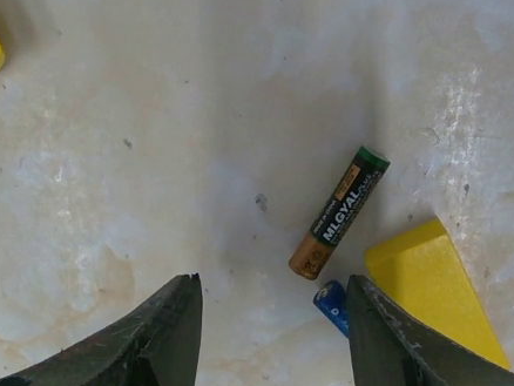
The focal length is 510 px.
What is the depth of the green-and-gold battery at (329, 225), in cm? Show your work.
Physical size: about 4.2 cm
Edges: (299, 273), (376, 153)
Size in pixels = sqrt((376 - 299)^2 + (273 - 153)^2) = 143 px
Distance = focal length * physical size / size in pixels = 510 * 4.2 / 143 = 15.0 cm
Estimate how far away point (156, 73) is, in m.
0.146
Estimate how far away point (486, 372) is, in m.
0.080
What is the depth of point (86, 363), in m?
0.083
